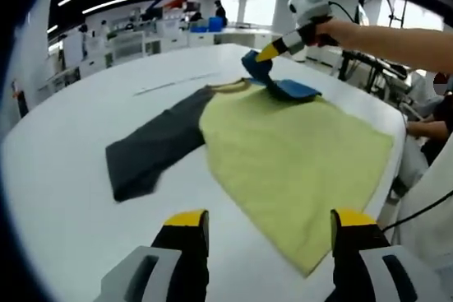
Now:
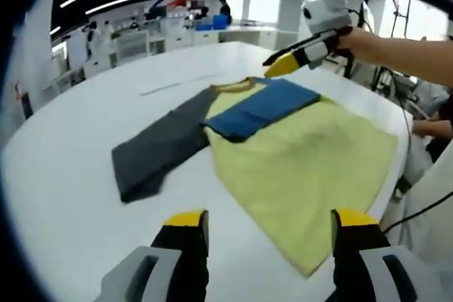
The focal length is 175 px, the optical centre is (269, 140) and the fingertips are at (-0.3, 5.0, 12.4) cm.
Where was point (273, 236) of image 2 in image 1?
[270, 235]
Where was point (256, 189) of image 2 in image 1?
[251, 188]
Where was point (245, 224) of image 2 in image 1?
[242, 223]
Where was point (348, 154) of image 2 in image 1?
[343, 154]
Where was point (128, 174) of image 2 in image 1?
[122, 172]
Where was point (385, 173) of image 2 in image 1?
[381, 173]
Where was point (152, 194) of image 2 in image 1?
[146, 193]
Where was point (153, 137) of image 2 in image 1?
[148, 136]
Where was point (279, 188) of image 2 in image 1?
[274, 186]
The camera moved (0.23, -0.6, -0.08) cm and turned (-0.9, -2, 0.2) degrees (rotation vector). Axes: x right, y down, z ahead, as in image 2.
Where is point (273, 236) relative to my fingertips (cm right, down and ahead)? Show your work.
Match in image 1: (270, 235)
Lens distortion: too large to triangulate
Depth by eye ≈ 17.0 cm
Right of the camera ≈ 0.4 cm
Down from the camera ≈ 10.5 cm
Offset = (right, down, depth) - fingertips = (0.4, 10.5, 17.0) - (-0.3, 5.0, 12.4) = (0.7, 5.5, 4.6) cm
Would closing now pinch that exact spot? no
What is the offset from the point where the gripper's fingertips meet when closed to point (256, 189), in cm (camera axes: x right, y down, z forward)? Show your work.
Match in image 1: (251, 188)
Lens distortion: small
Without the rotation = (251, 188) rotated by (0.9, 2, -0.2) degrees = (257, 185)
Disparity in y = 185 - 189 = -4 px, too small to triangulate
Depth by eye ≈ 21.7 cm
Right of the camera ≈ -1.7 cm
Down from the camera ≈ 6.3 cm
Offset = (right, down, depth) - fingertips = (-1.7, 6.3, 21.7) - (-0.3, 5.0, 12.4) = (-1.4, 1.3, 9.3) cm
Would closing now pinch that exact spot? no
